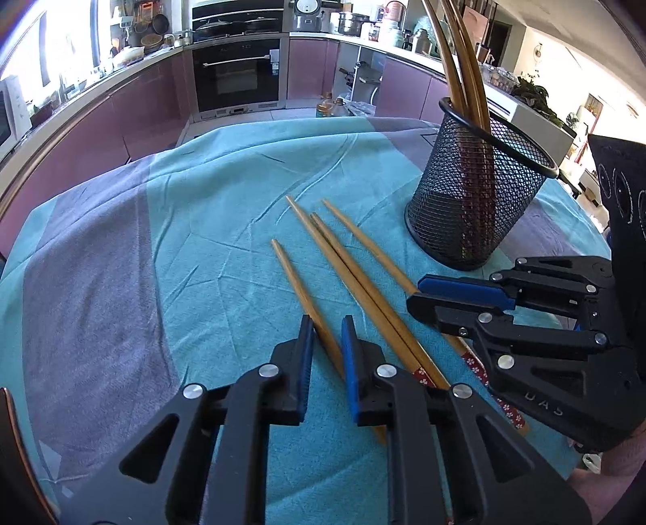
How much distance separates the camera from the spot at (x=336, y=391)?
(1) 6.1 cm (2) 17.6 cm (3) 10.4 cm
=> 3
How much distance separates the camera from the teal cloth at (x=202, y=226)?
(1) 9.5 cm (2) 15.2 cm (3) 6.0 cm (4) 24.2 cm
=> 2
How much distance separates the camera from the spot at (x=342, y=149)?
(1) 5.0 cm (2) 22.4 cm (3) 10.6 cm (4) 47.5 cm
=> 2
How much distance separates the camera from the spot at (x=246, y=76)?
(1) 167.8 cm (2) 261.3 cm
=> 1
